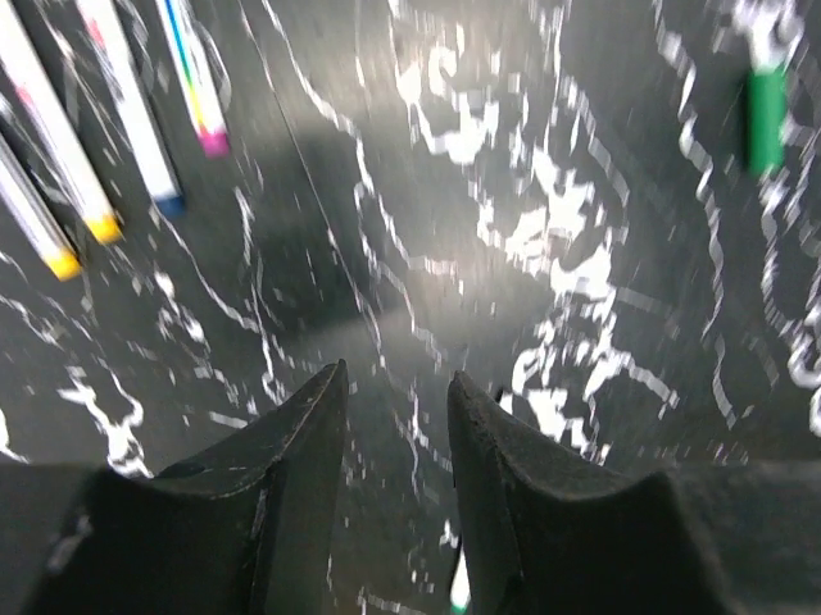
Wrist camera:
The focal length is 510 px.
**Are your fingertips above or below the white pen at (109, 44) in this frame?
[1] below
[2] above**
[1]

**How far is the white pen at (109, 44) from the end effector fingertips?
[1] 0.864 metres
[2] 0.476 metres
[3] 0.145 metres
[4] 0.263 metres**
[3]

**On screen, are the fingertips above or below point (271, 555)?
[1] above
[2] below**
[1]

